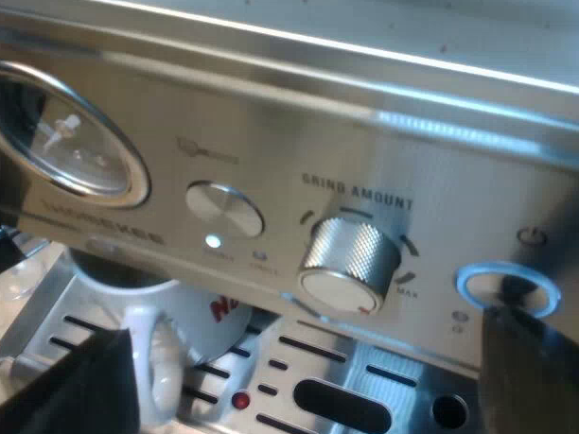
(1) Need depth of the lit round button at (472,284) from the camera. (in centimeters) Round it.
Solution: 11cm
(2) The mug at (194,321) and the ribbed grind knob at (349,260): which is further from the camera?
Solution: the mug
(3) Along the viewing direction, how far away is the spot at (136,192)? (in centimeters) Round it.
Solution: 14cm
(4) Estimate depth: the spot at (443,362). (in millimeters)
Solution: 142mm
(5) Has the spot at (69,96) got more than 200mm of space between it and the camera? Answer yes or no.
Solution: no
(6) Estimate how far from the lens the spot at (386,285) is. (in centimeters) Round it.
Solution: 11cm
